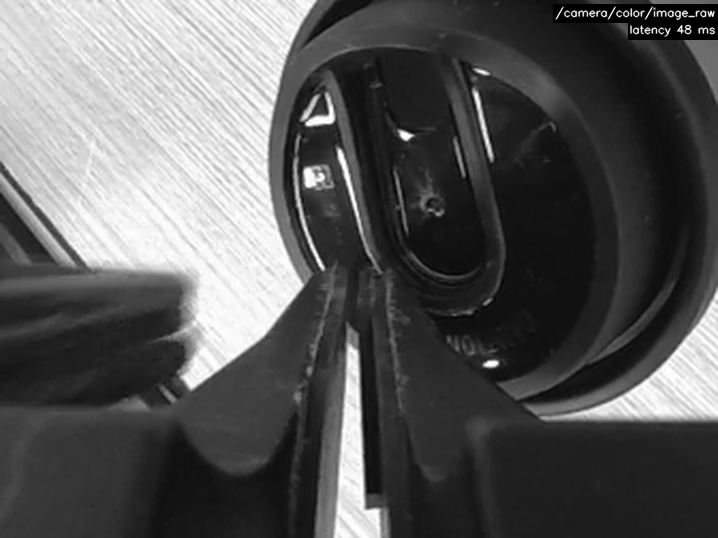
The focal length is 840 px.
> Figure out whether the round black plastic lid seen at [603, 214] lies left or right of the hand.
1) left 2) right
2
